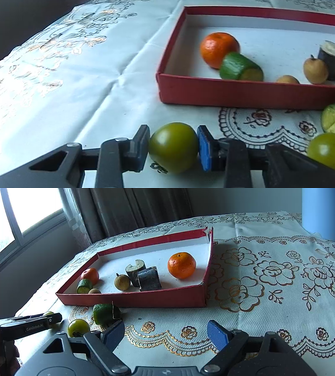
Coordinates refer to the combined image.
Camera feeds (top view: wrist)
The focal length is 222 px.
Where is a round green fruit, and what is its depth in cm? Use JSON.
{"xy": [172, 150], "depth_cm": 12.6}
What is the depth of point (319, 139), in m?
0.128
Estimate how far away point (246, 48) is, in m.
0.277
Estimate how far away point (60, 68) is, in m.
0.283
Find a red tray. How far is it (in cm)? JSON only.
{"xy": [269, 95], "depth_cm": 17.7}
